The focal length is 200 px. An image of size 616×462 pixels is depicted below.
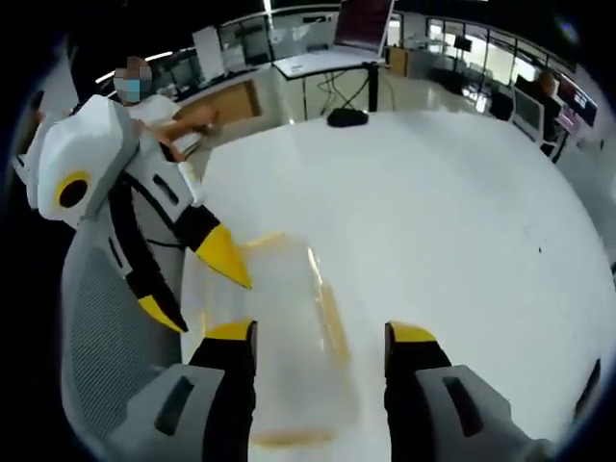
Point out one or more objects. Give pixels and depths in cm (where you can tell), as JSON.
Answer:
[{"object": "yellow latch", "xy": [332, 322], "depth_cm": 19.8}, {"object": "desk", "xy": [327, 58]}, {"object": "person", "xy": [144, 96]}, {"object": "mesh chair", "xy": [96, 327]}, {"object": "container", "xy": [279, 289], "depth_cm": 22.7}, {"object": "table", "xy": [462, 221], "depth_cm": 24.6}]

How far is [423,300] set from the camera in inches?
7.75

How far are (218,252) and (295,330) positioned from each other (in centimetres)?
12.7

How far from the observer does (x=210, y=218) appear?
11.6cm

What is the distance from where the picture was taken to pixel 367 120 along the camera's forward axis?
0.421 meters

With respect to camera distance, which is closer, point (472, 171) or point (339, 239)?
point (339, 239)

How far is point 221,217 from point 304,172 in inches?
6.21

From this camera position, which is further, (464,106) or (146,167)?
(464,106)

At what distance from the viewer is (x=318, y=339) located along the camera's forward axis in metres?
0.191

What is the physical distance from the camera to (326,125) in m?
0.439

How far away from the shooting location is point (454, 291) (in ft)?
0.640

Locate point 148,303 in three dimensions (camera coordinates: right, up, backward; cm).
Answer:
(-13.5, -5.6, -11.6)

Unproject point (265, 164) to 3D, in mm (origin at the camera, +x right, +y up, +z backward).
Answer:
(-99, 136, -372)

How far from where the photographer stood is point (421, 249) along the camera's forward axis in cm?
23.2

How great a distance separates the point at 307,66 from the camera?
1.282 feet

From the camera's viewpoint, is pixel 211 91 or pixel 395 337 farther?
pixel 211 91

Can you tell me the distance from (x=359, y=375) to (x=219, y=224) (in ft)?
0.605

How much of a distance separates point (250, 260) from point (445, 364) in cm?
24.0
